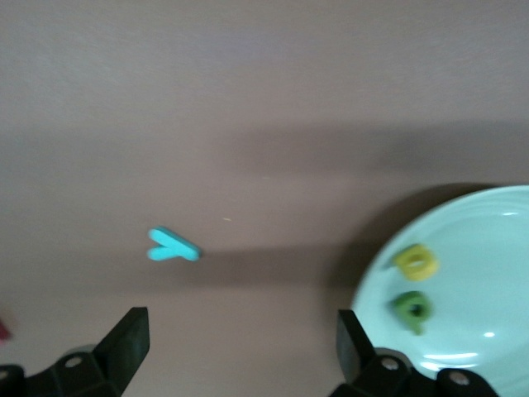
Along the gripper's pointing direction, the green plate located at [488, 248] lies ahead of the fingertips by 6.1 centimeters.
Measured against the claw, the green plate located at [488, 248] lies right.
